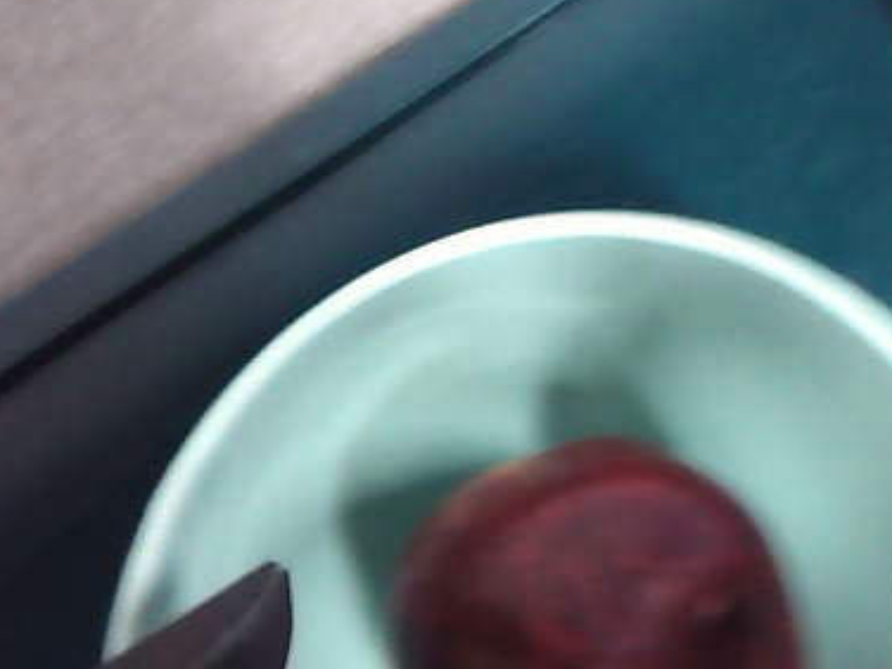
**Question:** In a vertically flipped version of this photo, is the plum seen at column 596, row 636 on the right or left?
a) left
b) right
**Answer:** b)

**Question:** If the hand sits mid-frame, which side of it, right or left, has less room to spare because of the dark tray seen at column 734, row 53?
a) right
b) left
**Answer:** a)

